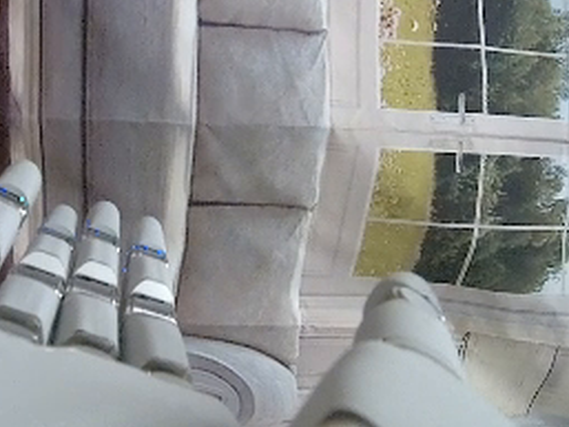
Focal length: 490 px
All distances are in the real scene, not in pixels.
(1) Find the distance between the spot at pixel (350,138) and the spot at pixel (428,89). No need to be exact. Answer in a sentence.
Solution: The spot at pixel (350,138) and the spot at pixel (428,89) sit about 0.11 m from each other.
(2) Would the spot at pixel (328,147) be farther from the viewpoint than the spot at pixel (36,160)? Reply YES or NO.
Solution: YES
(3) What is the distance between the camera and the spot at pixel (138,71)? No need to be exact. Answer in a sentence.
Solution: Relative to the camera, the spot at pixel (138,71) sits at a depth of 0.51 m.
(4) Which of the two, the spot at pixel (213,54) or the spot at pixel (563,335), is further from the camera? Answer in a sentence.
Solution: Between the spot at pixel (563,335) and the spot at pixel (213,54), the one that lies farther from the camera is the spot at pixel (563,335).
